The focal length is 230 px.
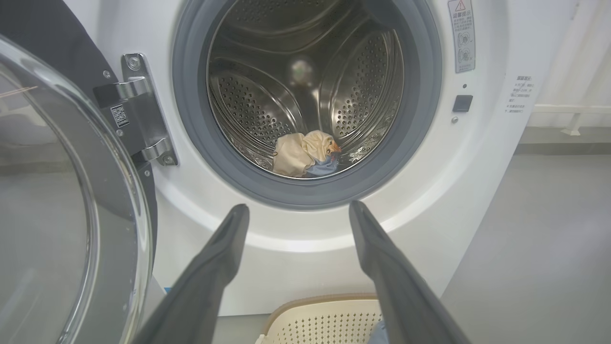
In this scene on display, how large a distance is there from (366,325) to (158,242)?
0.413m

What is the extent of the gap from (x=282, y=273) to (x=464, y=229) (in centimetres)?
33.8

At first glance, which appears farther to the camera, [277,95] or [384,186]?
[277,95]

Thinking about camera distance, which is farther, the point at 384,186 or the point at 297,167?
the point at 297,167

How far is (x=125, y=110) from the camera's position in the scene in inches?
9.61

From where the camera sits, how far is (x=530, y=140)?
1225mm

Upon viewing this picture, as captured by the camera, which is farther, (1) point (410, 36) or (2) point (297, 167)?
(2) point (297, 167)

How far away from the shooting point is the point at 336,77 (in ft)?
2.067

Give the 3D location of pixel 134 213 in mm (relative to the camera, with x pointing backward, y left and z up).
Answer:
(-173, 128, -22)

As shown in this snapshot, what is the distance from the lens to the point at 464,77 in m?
0.294

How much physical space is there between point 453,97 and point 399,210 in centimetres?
18.8

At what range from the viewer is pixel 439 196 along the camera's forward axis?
14.41 inches

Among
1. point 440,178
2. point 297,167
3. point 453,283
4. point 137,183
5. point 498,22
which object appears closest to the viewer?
point 137,183

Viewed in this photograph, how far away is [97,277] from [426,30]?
16.56 inches

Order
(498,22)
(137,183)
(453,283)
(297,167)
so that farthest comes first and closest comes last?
(453,283)
(297,167)
(498,22)
(137,183)

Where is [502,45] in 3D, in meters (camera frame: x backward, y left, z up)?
(-0.263, -0.232, 0.163)

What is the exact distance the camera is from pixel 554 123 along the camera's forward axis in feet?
4.430

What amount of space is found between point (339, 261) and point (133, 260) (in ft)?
1.077

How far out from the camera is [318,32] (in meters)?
0.572

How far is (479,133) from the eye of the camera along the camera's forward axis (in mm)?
322

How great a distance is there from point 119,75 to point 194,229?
0.755 feet

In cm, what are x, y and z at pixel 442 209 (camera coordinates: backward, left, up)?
(-38.0, -22.4, -4.3)

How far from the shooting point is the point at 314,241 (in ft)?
1.378
